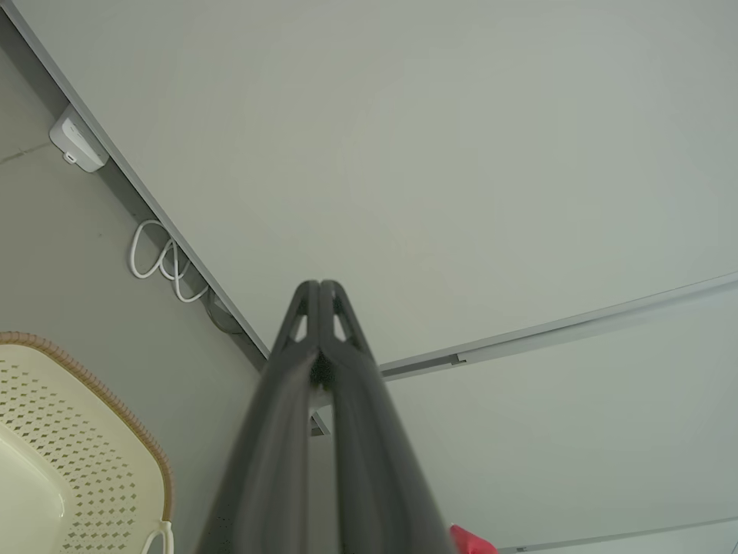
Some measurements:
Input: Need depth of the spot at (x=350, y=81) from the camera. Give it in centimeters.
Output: Approximately 55.5 cm.
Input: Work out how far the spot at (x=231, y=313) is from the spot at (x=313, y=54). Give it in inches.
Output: It comes to 21.8 in.
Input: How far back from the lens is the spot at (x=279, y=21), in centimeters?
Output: Around 50.5 cm.
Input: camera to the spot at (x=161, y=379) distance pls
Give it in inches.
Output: It's roughly 25.6 in from the lens.
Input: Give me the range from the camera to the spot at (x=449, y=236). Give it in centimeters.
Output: I'd say 72.1 cm.
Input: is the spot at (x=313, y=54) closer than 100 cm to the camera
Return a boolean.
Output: true
